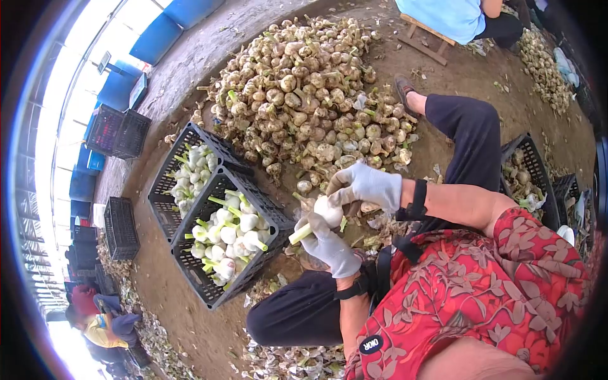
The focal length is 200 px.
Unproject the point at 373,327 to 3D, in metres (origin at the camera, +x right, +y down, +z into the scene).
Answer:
(0.094, 0.217, 0.231)

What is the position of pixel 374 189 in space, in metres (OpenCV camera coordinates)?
(0.098, 0.004, 0.296)

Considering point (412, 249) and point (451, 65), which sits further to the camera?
point (451, 65)

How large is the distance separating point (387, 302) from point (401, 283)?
0.041 m

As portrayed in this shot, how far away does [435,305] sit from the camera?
0.189 m

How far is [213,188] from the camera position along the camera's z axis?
608 millimetres

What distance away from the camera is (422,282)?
238 millimetres

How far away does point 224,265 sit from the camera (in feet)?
1.705

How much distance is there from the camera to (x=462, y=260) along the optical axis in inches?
8.00

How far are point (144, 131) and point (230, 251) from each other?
0.989 m

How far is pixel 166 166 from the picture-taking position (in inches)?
25.78

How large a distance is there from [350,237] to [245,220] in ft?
1.187

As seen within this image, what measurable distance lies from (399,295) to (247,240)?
1.376ft

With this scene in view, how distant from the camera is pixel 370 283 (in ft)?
1.164

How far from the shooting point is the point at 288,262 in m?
0.697

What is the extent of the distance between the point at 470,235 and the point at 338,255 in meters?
0.280

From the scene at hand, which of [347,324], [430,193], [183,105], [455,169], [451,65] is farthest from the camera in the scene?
[183,105]

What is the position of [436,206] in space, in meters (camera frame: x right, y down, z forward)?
(0.201, 0.033, 0.266)

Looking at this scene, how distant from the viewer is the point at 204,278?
1.976 ft

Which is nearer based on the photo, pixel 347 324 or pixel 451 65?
pixel 347 324

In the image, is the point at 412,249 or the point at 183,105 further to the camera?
the point at 183,105

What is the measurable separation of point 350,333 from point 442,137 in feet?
2.372

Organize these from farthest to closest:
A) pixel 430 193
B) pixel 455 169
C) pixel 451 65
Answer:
pixel 451 65 → pixel 455 169 → pixel 430 193
